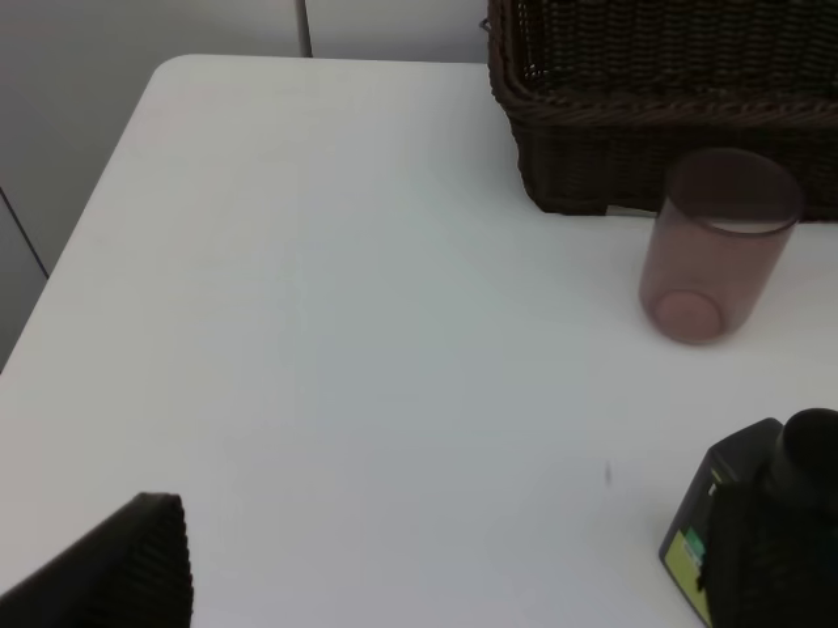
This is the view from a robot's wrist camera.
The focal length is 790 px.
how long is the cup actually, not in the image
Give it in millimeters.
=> About 110 mm.
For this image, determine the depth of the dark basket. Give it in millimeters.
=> About 450 mm.
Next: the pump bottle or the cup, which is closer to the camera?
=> The pump bottle.
